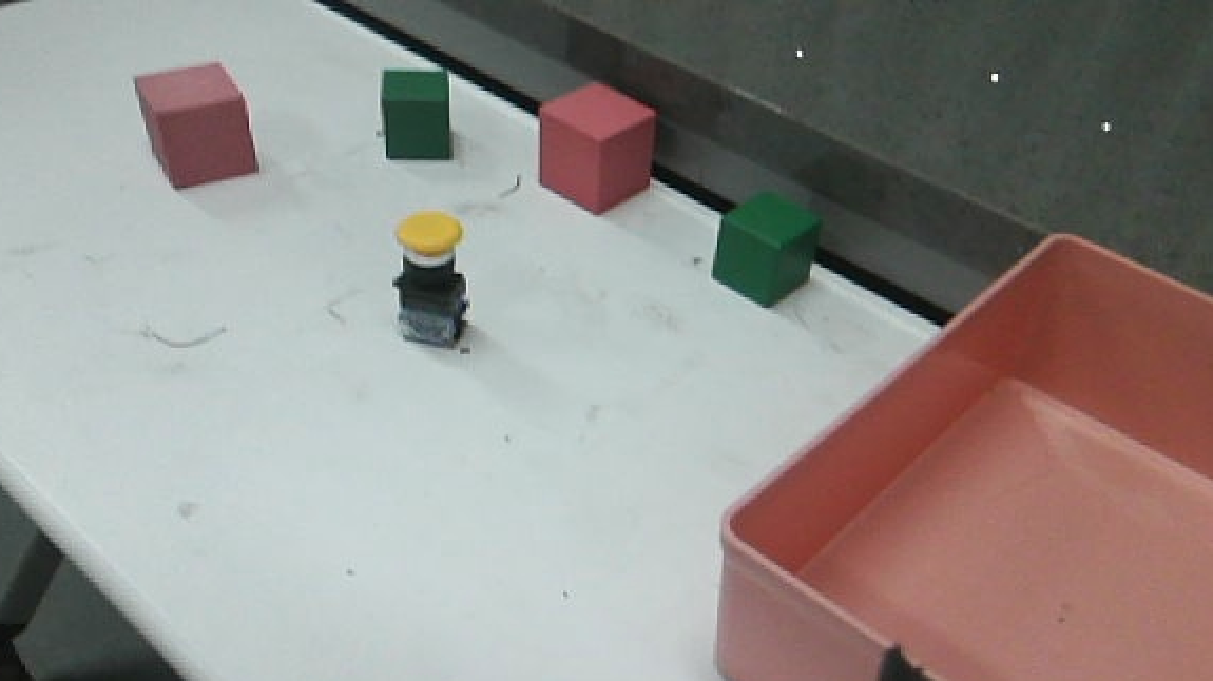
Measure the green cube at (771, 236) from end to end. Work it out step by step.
Physical size: about 6.5 cm
Endpoints: (739, 292), (791, 203)
Size in pixels = sqrt((791 - 739)^2 + (292 - 203)^2) = 103 px
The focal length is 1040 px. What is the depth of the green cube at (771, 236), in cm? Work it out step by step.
Distance from the camera = focal length * physical size / size in pixels = 1040 * 6.5 / 103 = 65.6 cm
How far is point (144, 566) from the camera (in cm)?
50.8
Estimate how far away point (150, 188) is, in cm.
73.0
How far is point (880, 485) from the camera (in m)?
0.557
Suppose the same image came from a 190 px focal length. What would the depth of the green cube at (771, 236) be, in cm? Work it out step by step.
Distance from the camera = focal length * physical size / size in pixels = 190 * 6.5 / 103 = 12.0 cm
